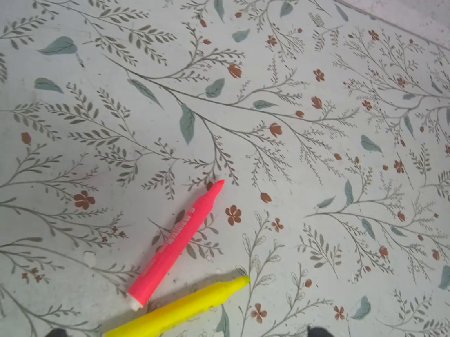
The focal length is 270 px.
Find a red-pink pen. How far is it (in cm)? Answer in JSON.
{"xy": [176, 245], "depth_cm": 21.3}
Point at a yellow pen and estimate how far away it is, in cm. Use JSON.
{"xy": [174, 317], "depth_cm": 19.7}
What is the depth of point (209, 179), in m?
0.252
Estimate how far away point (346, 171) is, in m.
0.305
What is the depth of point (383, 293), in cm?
27.3
